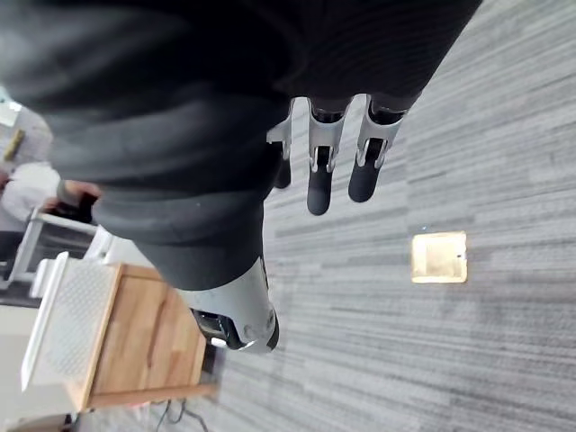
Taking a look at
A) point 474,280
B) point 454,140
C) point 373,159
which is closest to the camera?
point 373,159

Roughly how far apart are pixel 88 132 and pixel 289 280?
917 millimetres

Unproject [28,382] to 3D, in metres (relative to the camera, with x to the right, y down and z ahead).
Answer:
(-0.649, 0.405, 0.687)

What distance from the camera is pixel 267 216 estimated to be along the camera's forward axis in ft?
3.841

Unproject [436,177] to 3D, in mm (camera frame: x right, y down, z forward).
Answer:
(385, -118, 672)

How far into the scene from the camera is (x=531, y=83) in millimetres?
581

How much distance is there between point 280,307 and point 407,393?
45.1 centimetres

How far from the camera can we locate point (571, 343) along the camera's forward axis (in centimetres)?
42.3

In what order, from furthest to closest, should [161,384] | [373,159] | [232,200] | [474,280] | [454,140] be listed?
[161,384] → [454,140] → [474,280] → [373,159] → [232,200]

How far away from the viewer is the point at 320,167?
0.156 meters

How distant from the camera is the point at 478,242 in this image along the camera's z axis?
56.7 centimetres

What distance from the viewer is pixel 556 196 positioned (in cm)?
49.7

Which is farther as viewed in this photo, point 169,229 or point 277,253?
point 277,253

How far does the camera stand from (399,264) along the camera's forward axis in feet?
2.214

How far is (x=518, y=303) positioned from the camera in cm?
49.0

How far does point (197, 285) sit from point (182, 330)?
37.96 inches

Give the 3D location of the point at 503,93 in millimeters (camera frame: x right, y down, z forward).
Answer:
(508, -302, 617)

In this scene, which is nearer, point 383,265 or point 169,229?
point 169,229

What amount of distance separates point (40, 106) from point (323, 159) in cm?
13.4

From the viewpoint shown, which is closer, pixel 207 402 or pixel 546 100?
pixel 546 100

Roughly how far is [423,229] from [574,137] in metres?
0.315

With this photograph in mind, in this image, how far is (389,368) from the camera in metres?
0.616

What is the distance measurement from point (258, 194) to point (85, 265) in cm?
91.7
